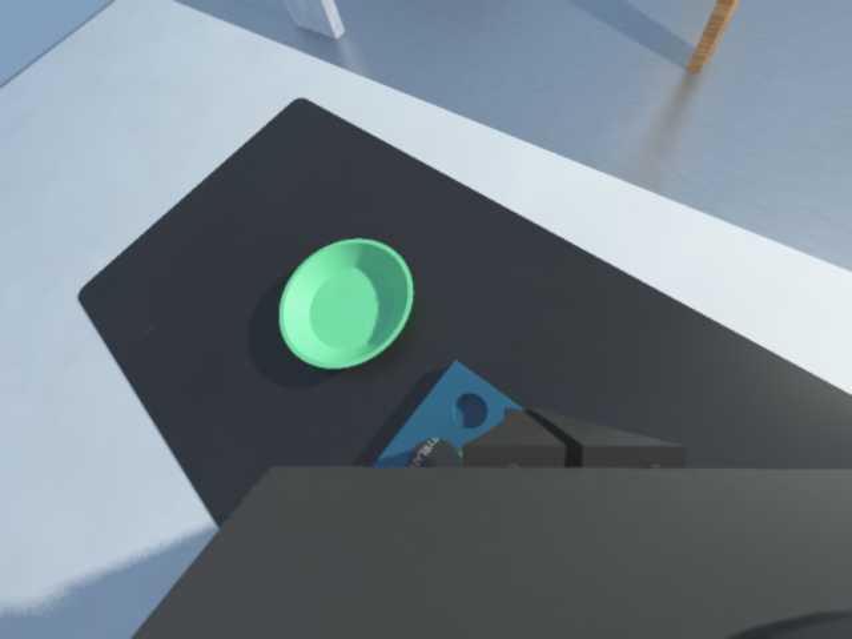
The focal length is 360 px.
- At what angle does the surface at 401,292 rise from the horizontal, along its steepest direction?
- Roughly 42°
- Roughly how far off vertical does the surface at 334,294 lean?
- Roughly 90°
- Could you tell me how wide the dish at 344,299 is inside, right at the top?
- Roughly 8.5 cm
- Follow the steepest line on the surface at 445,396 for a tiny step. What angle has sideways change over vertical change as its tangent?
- Roughly 90°
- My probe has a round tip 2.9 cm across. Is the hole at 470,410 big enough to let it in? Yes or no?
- No
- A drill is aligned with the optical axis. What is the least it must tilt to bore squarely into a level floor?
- Roughly 25°
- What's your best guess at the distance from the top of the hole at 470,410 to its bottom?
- Roughly 0.7 cm
